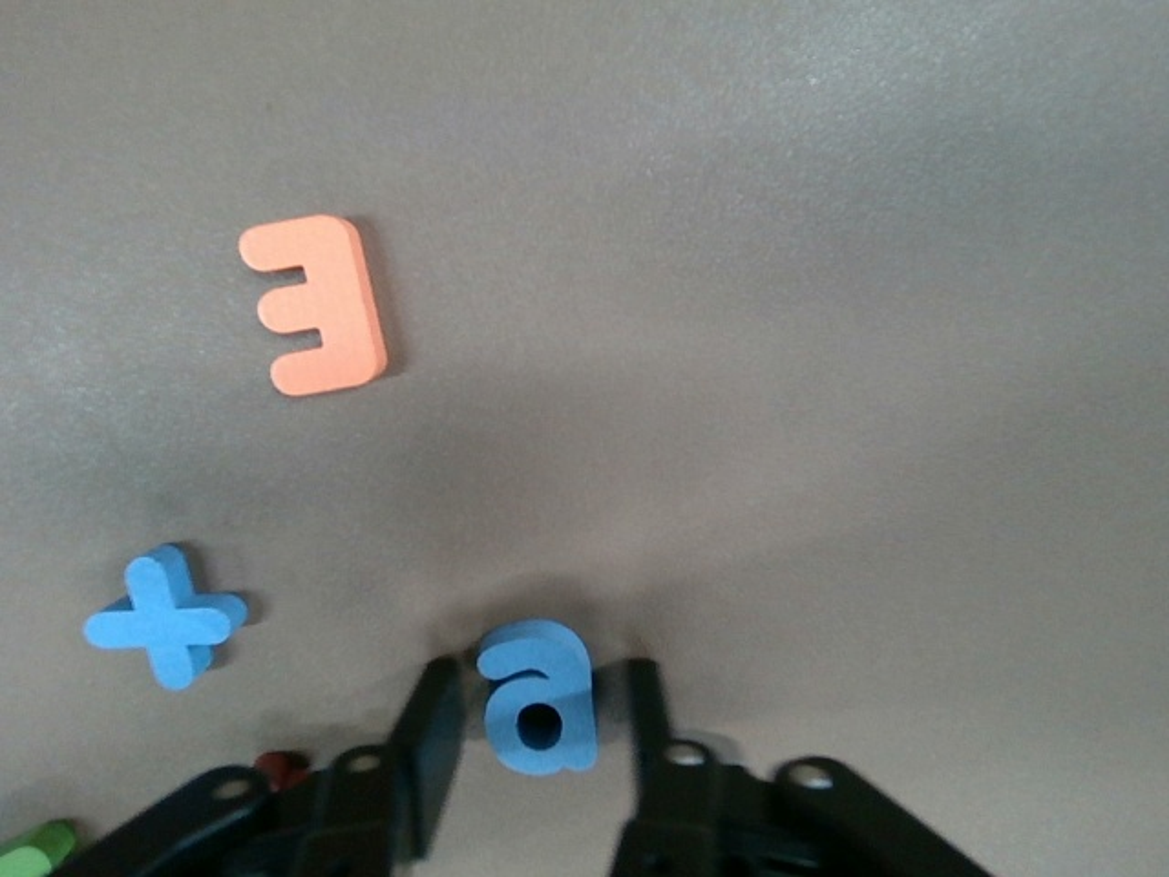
[request] Whats the length of the blue letter @ <539, 695>
Give it in cm.
[reply] 3.5 centimeters
[request] What is the distance between the camera and the blue letter @ <539, 695>, in cm?
[reply] 15.0 centimeters
[request] Before the grasp: does the blue letter @ <539, 695> fit within a 4 centimeters grip aperture? Answer yes or no.
[reply] yes
